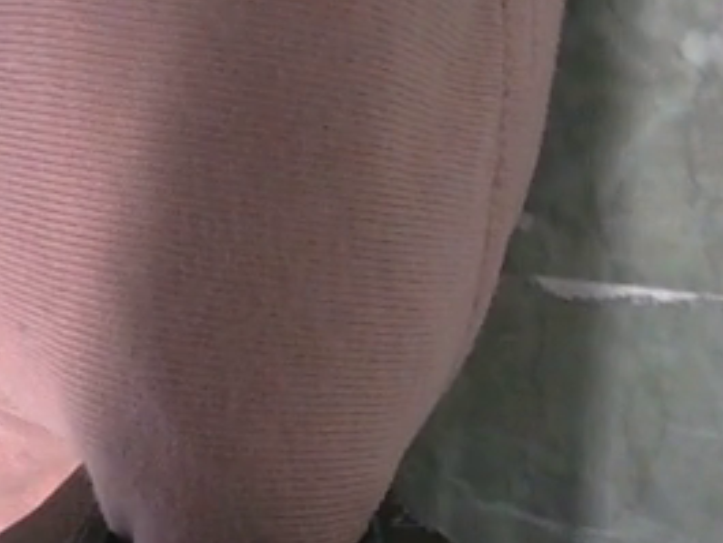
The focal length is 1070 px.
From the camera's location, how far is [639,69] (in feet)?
0.482

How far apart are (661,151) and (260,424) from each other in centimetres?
7.6

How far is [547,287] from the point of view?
0.151 metres

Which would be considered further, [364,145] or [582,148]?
[582,148]

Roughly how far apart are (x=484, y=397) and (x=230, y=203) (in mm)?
71

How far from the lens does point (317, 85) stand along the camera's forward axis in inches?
3.70

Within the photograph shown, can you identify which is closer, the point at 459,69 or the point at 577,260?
the point at 459,69

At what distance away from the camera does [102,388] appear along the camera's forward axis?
0.096m

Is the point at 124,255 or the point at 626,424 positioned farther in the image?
the point at 626,424

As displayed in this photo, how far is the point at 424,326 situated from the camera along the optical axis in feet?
0.341

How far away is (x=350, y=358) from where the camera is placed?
0.322 feet

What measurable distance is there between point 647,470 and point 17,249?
0.301 ft

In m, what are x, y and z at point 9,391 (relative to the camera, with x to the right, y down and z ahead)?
(-0.036, 0.012, 0.108)

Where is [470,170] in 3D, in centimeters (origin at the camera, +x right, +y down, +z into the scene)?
(1.1, -1.0, 10.8)

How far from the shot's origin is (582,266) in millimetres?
149

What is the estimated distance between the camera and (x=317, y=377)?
0.097m

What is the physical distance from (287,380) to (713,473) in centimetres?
7.5

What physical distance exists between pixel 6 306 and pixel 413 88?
4.3 centimetres

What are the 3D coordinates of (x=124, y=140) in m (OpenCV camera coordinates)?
(-0.021, -0.011, 0.093)

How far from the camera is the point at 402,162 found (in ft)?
0.323

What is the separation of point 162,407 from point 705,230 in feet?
0.271
